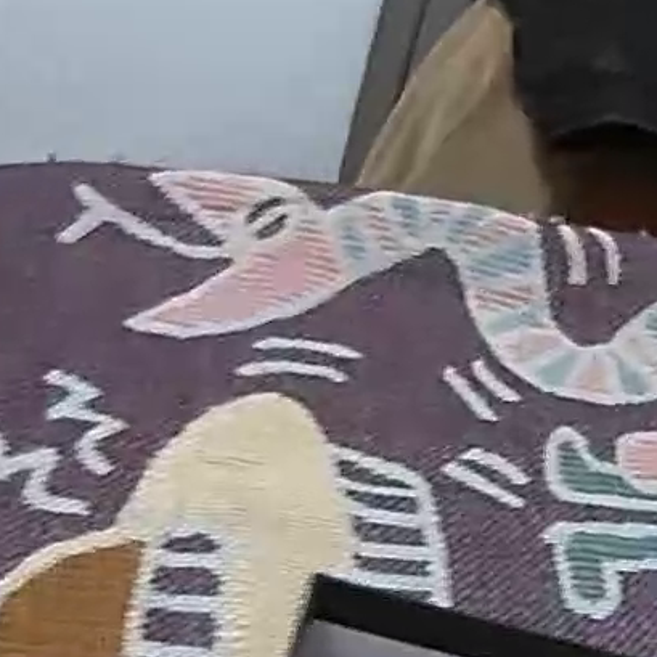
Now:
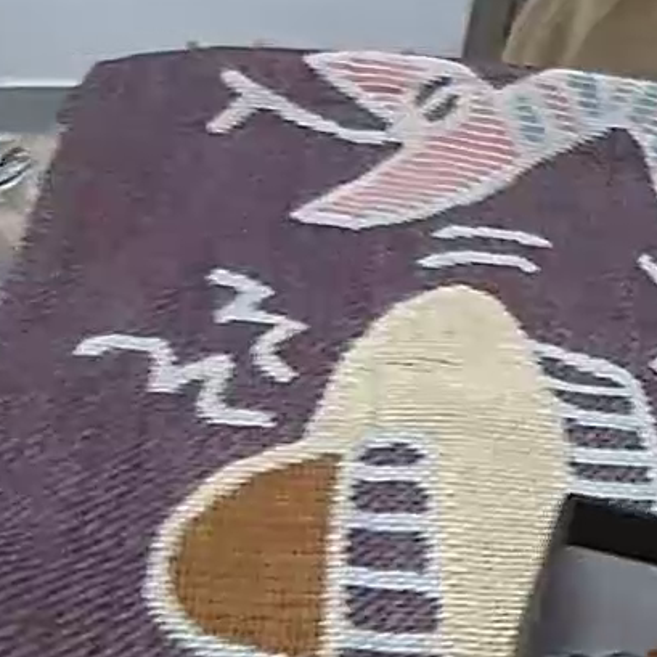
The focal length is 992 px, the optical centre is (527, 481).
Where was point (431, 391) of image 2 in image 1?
[233, 487]
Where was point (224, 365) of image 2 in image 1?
[50, 457]
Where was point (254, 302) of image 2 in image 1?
[83, 402]
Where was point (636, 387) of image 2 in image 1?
[425, 489]
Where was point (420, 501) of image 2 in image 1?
[213, 586]
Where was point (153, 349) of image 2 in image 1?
out of view
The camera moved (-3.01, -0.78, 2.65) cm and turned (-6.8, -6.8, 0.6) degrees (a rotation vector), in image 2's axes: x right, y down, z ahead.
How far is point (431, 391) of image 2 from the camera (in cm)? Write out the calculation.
Same point in image 1: (233, 487)
Lens distortion: too large to triangulate
Depth by eye: about 29.9 cm
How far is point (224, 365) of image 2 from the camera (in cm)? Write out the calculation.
Same point in image 1: (50, 457)
Lens distortion: too large to triangulate
Depth by eye: about 28.6 cm
